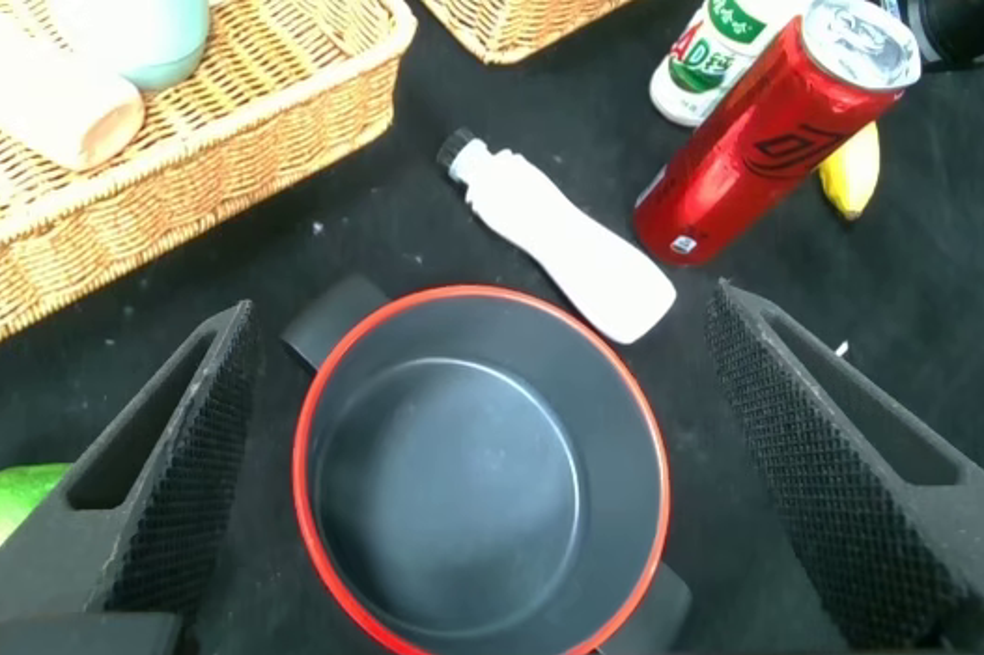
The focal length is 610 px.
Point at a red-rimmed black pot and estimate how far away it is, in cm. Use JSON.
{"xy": [480, 487], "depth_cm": 29.0}
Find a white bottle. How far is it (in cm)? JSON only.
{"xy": [605, 273], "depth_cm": 31.4}
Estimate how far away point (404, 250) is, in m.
0.332
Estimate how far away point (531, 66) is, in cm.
40.8
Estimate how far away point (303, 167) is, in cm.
32.8
